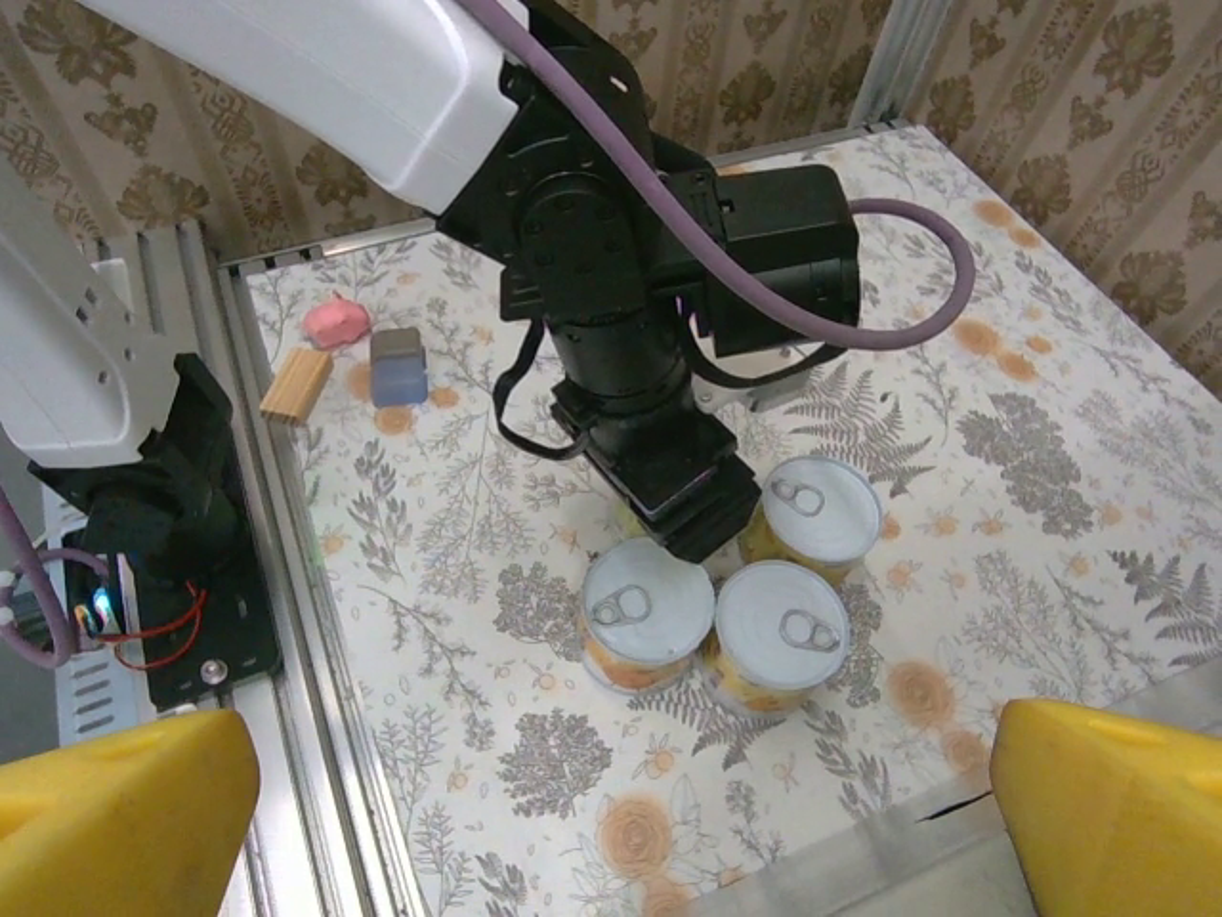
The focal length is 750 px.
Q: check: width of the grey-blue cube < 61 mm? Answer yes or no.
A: Yes
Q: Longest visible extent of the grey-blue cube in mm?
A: 57 mm
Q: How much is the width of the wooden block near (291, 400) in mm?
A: 33 mm
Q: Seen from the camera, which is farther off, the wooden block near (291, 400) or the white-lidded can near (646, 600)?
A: The wooden block
